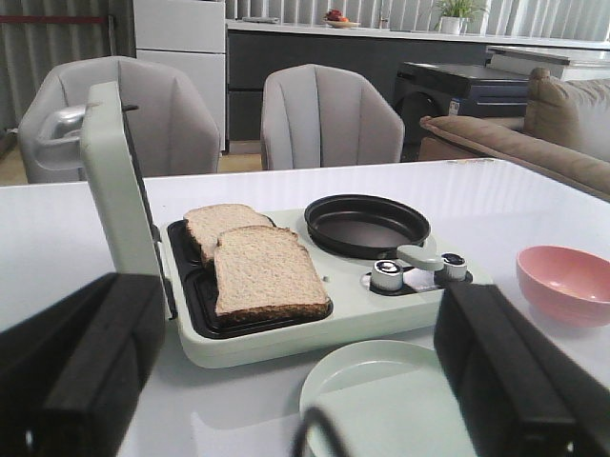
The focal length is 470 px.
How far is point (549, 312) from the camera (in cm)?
54.1
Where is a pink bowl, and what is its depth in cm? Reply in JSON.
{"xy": [564, 281], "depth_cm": 62.0}
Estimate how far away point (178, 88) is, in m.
1.305
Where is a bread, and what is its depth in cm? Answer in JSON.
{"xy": [268, 280], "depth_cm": 46.6}
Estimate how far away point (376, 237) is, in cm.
62.2
